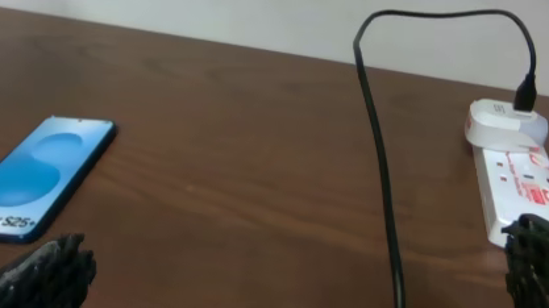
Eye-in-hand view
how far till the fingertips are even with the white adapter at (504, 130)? roughly 0.282 m
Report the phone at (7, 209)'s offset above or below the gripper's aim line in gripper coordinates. 0.132 m down
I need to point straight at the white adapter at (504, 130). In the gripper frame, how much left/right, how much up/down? 0.205 m to the right, then 0.113 m down
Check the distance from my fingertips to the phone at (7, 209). roughly 0.311 m
